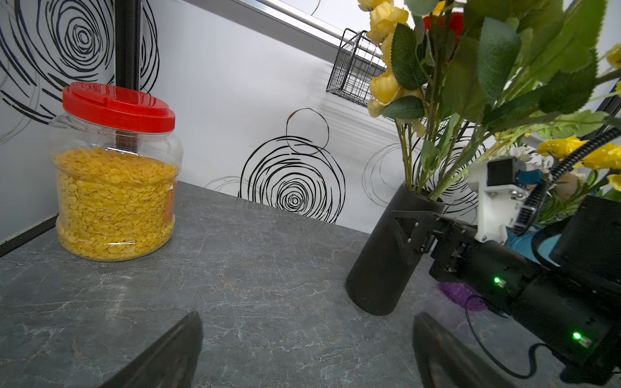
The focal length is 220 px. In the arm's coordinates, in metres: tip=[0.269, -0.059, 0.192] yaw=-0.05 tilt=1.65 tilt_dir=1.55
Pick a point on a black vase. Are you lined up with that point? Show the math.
Black vase: at (386, 254)
Spot straight below the gripper: below the image
Error right in the image ≈ 0.162 m
Error up in the image ≈ 0.220 m
Image right, in the arm's axes = (cos(yaw), sin(yaw)) = (cos(-0.05), sin(-0.05)) = (0.999, -0.050)
Image up, in the arm's axes = (-sin(yaw), cos(yaw)) = (0.050, 0.999)
Move = error right × image right + error up × image up = 0.162 × (0.999, -0.050) + 0.220 × (0.050, 0.999) = (0.173, 0.212) m
New position = tip + move = (0.269, -0.059) + (0.173, 0.212) = (0.442, 0.153) m
Distance to move = √(0.173² + 0.212²) = 0.274 m
Lined up (within 0.02 m)? 0.274 ≥ 0.02, so no
